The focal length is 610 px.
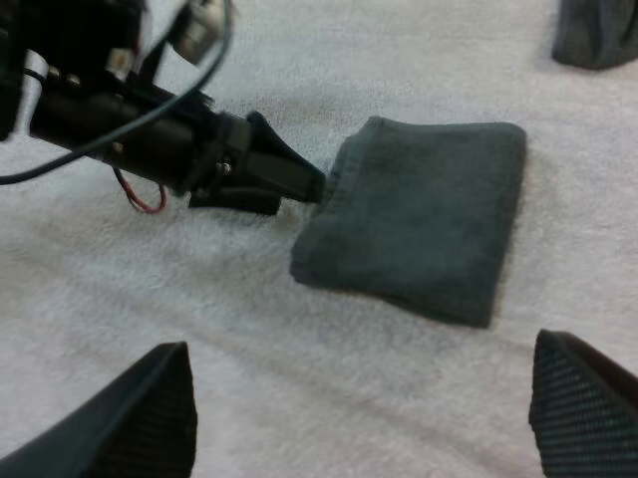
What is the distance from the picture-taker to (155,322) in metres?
0.481

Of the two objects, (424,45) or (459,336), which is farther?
(424,45)

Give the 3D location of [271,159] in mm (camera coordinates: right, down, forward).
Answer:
(-37, -61, 414)

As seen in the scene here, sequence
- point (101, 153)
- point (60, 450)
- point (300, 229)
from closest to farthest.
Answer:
point (60, 450)
point (101, 153)
point (300, 229)

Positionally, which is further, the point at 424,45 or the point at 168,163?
the point at 424,45

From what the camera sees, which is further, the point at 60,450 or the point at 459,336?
the point at 459,336

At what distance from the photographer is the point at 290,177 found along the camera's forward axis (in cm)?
42.4

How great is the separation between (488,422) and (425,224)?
0.147 meters

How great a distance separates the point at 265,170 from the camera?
413 mm

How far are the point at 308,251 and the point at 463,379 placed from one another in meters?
0.151

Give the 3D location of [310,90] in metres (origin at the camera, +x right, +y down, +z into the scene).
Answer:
(-0.014, -0.143, 0.547)

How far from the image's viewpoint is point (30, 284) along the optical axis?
1.779 ft

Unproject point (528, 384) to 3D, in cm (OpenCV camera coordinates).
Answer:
(12.4, 8.4, 37.5)

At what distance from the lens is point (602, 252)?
39.8 cm

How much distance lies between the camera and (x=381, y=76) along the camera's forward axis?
1.733 ft

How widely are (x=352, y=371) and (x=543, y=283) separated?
0.140 metres

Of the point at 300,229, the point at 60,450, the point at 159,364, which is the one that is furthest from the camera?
the point at 300,229

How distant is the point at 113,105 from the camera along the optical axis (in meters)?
0.378

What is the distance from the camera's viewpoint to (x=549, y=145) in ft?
1.462

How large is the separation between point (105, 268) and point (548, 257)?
35.7 centimetres

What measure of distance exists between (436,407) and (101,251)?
32.0cm

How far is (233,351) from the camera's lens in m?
0.448

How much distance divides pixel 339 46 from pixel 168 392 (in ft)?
1.667
